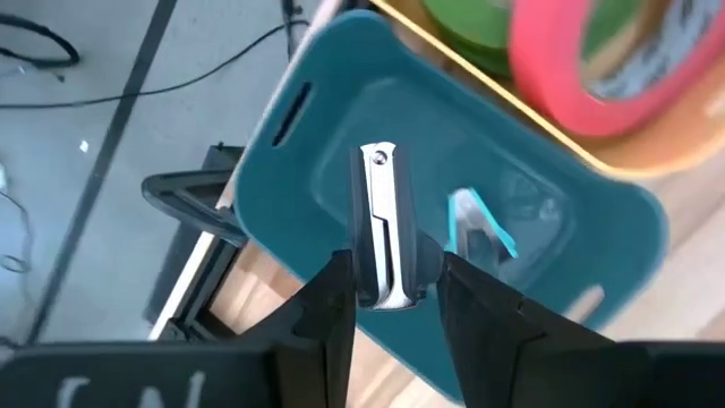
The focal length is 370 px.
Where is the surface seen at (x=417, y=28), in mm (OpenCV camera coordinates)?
(25, -86, 176)

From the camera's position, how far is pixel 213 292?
0.325m

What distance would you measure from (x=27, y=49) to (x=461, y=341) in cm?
189.2

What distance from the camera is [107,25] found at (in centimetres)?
128.4

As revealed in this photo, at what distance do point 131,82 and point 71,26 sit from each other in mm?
326

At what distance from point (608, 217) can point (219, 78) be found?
124.4 centimetres

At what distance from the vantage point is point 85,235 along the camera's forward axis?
1453 mm

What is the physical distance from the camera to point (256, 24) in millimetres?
1133

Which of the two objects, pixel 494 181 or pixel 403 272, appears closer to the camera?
pixel 403 272

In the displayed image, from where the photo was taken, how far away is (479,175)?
25.0 centimetres

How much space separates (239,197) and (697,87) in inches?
10.05

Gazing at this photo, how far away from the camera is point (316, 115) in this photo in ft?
0.811

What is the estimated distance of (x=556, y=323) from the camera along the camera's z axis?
0.065 meters

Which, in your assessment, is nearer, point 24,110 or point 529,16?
point 529,16

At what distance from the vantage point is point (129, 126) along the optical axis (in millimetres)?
1318

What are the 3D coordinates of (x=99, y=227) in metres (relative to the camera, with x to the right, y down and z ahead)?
(-1.047, 0.076, 1.427)

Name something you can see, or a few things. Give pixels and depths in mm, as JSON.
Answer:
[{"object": "small chrome-and-dark stapler remover", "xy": [383, 221], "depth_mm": 109}, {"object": "pale stapler remover", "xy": [482, 227], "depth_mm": 249}]

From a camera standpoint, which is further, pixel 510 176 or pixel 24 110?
pixel 24 110
